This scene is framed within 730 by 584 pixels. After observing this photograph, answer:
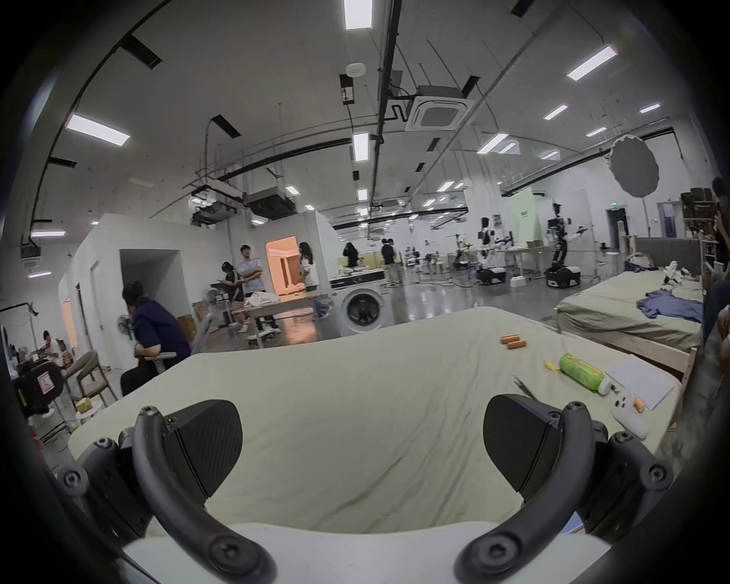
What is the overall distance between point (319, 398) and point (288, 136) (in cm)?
712.8

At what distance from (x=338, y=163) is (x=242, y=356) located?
8.68 meters

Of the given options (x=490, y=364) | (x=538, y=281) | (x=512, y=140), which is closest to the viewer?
(x=490, y=364)

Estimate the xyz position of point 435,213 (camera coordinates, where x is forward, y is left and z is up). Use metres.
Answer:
(8.099, -2.839, 3.179)

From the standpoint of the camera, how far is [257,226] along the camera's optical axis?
6.87 meters

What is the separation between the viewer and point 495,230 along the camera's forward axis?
609.1 cm

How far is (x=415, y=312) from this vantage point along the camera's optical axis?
3580 millimetres

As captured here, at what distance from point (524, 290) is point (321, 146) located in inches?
204.94

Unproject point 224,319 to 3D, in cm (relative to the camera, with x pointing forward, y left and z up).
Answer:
(564.6, 429.4, -83.7)

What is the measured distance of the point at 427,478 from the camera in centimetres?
27.4

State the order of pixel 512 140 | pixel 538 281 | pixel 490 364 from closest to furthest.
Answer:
pixel 490 364, pixel 538 281, pixel 512 140

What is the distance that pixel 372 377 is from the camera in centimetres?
68.9

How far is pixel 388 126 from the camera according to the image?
5640 millimetres

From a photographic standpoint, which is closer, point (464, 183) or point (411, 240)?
point (464, 183)

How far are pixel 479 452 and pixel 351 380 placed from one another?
1.576 ft

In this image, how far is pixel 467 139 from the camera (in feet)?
19.04

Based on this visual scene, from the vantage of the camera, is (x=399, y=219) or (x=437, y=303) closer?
(x=437, y=303)

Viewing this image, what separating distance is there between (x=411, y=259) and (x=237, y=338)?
666.0 centimetres

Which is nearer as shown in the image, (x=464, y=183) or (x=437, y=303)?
(x=437, y=303)

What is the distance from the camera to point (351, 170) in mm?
8262

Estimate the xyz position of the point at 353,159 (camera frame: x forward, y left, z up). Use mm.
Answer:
(7590, 494, 5326)

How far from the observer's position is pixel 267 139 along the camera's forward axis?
5.04 meters

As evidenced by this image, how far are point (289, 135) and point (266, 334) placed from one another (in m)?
5.74
